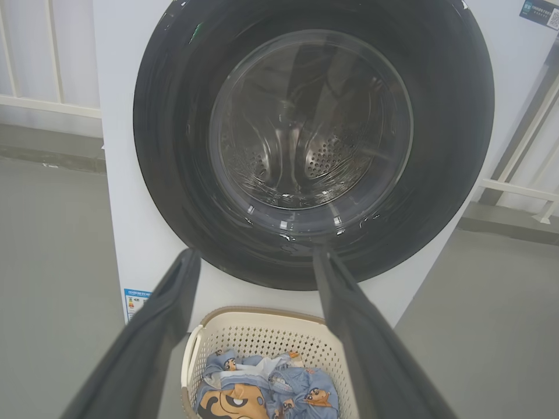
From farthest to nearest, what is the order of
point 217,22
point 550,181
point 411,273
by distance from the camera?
point 550,181 > point 411,273 > point 217,22

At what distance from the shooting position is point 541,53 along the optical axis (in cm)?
38.0

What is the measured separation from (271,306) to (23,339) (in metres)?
0.502

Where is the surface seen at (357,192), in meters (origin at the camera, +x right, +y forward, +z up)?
(0.131, 0.500, 0.030)

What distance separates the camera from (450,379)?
67.9 cm

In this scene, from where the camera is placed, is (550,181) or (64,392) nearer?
(64,392)

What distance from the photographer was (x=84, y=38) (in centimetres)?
97.9

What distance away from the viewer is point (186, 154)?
0.404m

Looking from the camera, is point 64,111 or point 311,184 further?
point 64,111

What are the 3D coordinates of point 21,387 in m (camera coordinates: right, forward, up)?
(-0.452, 0.472, -0.314)

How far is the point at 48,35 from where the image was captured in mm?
951

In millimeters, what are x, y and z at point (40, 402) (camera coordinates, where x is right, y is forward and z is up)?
(-406, 462, -331)

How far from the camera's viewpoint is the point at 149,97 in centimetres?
34.4

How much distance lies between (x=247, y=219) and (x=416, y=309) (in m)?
0.641

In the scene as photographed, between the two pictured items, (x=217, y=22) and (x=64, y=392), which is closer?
(x=217, y=22)

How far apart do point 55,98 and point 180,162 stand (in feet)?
3.602

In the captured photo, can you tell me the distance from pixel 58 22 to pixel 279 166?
110.0 cm

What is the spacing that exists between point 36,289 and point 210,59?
0.686 m

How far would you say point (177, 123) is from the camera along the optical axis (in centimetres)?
37.6

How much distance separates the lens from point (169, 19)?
30.6 cm

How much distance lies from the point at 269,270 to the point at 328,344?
0.211 metres

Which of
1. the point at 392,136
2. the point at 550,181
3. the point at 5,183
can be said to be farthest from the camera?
the point at 550,181

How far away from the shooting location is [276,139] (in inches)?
17.86
